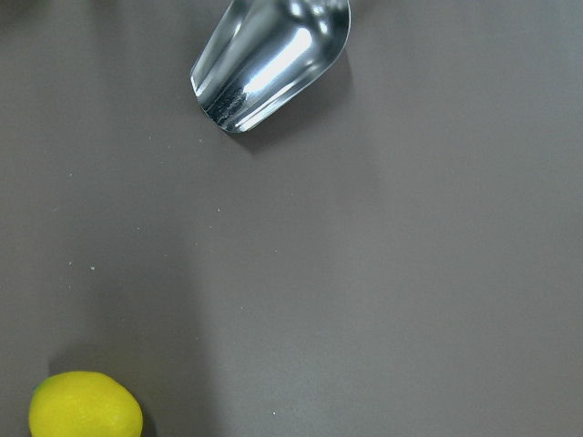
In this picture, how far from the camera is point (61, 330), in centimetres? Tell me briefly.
From the viewpoint of this photo, point (61, 330) is 36 centimetres away.
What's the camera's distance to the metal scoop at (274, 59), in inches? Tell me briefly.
From where the picture was taken, the metal scoop at (274, 59) is about 14 inches away.
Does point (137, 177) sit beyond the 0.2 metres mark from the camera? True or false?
true
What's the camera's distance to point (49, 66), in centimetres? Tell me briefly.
Point (49, 66) sits 36 centimetres from the camera.
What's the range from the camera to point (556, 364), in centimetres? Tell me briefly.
The depth of point (556, 364) is 36 centimetres.
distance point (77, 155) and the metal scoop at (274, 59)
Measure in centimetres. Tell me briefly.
From point (77, 155) to the metal scoop at (274, 59) it is 19 centimetres.
